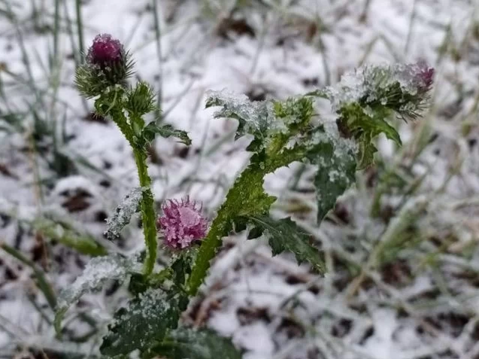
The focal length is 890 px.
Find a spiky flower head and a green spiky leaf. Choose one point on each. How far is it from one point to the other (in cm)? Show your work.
Spiky flower head: at (103, 66), depth ≈ 33.1 cm
Green spiky leaf: at (144, 321), depth ≈ 37.0 cm
Difference across the image ≈ 10.2 cm
Depth difference = 37.0 - 33.1 = 3.9 cm
Total distance = sqrt(difference across the image^2 + depth difference^2) = sqrt(10.2^2 + 3.9^2) = 10.9 cm
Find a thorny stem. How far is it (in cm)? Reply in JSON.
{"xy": [144, 188], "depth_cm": 35.2}
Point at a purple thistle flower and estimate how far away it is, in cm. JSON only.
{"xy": [182, 223], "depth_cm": 35.1}
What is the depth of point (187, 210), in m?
0.353
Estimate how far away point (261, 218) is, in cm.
35.0
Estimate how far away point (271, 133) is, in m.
0.327
